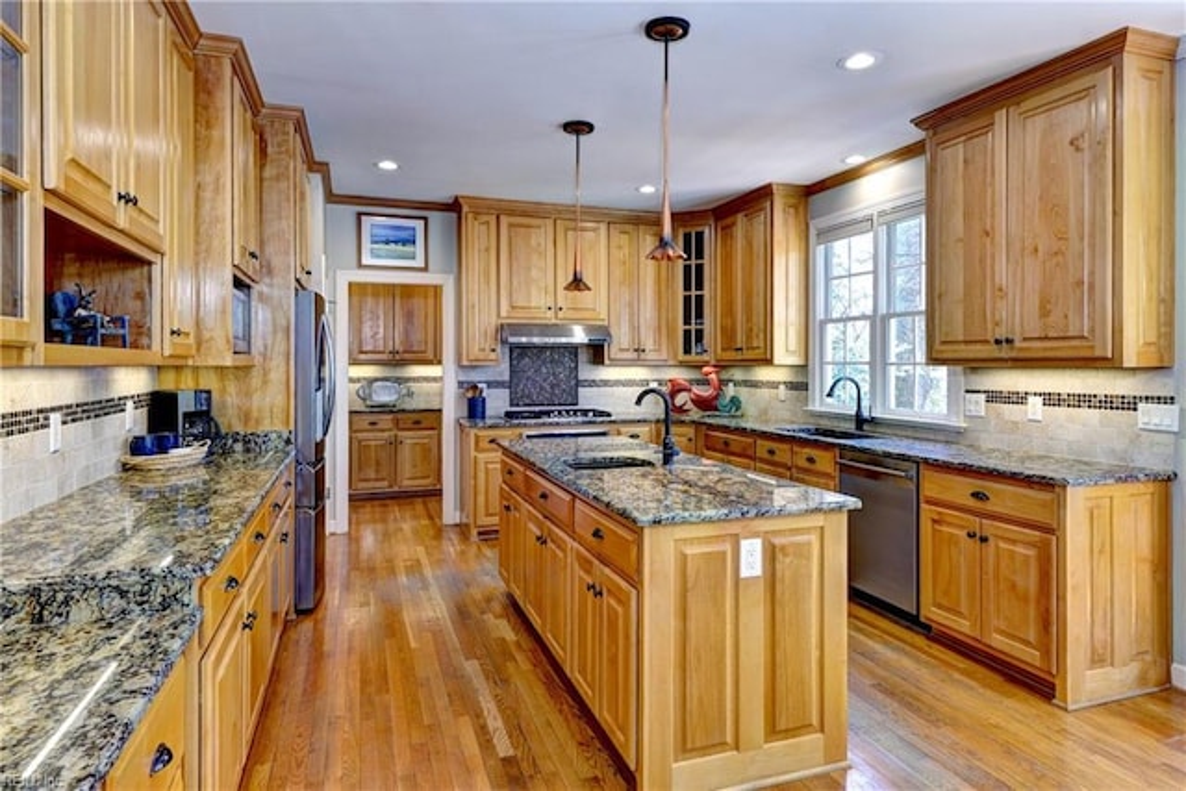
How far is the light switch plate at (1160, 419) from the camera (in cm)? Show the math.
Edge pixels: (1136, 418), (1179, 418)
Physical span ~ 17.6 cm
Span in the image = 1179 - 1136 = 43 px
Focal length ~ 710 px
Distance = focal length * physical span / span in the image = 710 * 17.6 / 43 = 290.6 cm
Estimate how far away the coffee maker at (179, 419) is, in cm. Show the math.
Edge pixels: (146, 427), (219, 427)
Physical span ~ 32.4 cm
Span in the image = 219 - 146 = 73 px
Distance = focal length * physical span / span in the image = 710 * 32.4 / 73 = 315.1 cm
